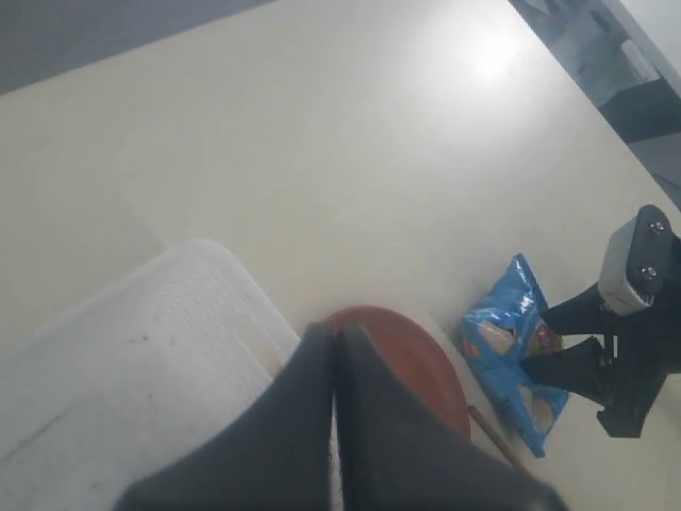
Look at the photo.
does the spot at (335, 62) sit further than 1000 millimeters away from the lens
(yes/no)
no
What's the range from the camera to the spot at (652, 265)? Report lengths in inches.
12.4 inches
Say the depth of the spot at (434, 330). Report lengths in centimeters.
43.5 centimeters
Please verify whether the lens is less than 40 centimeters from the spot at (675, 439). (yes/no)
no
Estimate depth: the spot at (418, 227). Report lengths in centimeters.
47.3 centimeters
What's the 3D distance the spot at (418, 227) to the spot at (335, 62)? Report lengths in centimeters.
18.0 centimeters
